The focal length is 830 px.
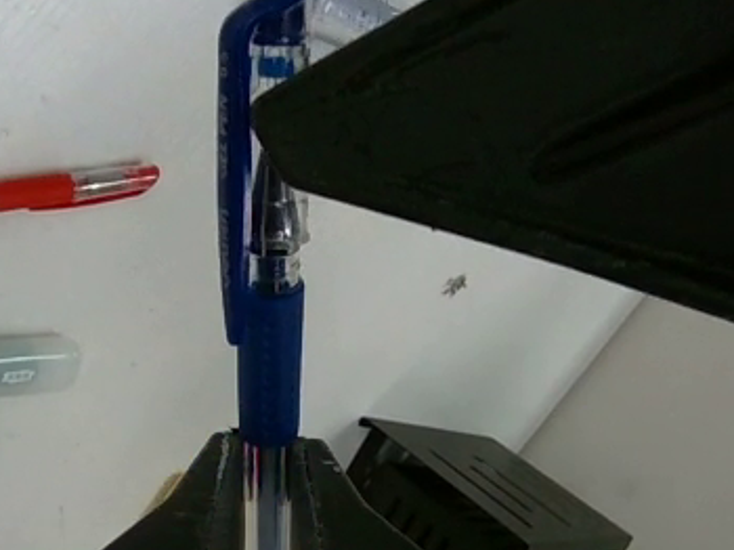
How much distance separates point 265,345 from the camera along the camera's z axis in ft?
0.414

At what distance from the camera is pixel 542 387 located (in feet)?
2.274

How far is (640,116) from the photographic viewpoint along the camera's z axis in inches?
3.90

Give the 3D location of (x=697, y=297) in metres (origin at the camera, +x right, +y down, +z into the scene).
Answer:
(0.038, 0.003, 0.101)

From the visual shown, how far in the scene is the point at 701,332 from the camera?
72.4cm

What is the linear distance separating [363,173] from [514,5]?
26mm

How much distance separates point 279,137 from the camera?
0.108m

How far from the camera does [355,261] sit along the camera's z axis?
17.16 inches

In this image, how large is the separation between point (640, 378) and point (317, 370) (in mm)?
372

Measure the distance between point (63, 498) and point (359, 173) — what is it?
308 mm

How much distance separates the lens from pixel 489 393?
627 millimetres

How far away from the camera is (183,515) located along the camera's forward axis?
0.099m

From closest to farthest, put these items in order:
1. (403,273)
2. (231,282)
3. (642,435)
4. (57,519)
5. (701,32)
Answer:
(701,32) < (231,282) < (57,519) < (403,273) < (642,435)

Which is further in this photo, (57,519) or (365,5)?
(57,519)

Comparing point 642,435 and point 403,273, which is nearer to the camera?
point 403,273

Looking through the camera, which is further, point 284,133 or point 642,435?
point 642,435

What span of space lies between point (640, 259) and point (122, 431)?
0.309m

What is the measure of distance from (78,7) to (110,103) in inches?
1.40

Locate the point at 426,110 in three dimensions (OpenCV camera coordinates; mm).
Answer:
(7, -20, 103)

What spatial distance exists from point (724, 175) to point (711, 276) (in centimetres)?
1.2

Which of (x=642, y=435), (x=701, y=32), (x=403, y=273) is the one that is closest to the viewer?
(x=701, y=32)

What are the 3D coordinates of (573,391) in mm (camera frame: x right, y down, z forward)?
(177, 102, 738)

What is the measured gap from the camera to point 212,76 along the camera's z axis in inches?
12.59
